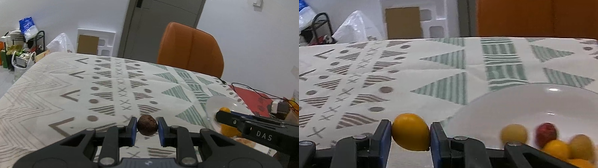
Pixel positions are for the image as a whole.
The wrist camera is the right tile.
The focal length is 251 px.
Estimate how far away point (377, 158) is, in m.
0.094
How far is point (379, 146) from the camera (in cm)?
10.1
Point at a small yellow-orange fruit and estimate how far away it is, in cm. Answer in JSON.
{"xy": [410, 136], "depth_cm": 12.9}
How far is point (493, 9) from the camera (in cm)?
58.7
